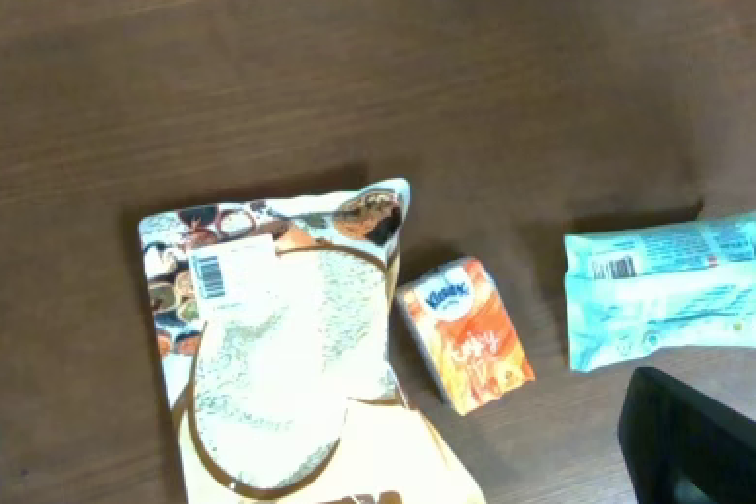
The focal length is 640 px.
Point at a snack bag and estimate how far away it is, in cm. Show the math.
Pixel: (452, 305)
Edges: (435, 270), (496, 396)
Span in pixels = sqrt((496 - 435)^2 + (396 - 270)^2) = 140 px
Physical span: about 7.6 cm
Depth = focal length * physical span / span in pixels = 640 * 7.6 / 140 = 34.7 cm
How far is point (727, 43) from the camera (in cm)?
42.8
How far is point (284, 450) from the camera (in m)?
0.342
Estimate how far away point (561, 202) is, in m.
0.396
